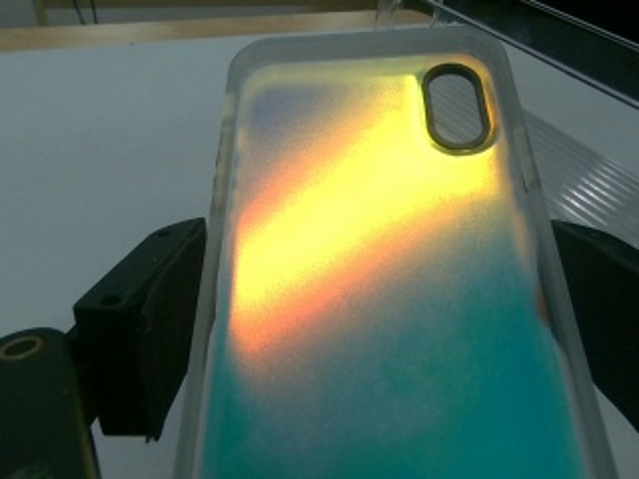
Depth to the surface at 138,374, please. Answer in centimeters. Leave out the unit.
7
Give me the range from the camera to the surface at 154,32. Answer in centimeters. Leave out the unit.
41
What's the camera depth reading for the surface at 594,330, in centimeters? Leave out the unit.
8
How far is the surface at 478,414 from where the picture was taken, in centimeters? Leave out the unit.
7
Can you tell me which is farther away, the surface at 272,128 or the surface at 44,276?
surface at 44,276
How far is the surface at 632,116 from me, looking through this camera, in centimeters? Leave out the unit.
37
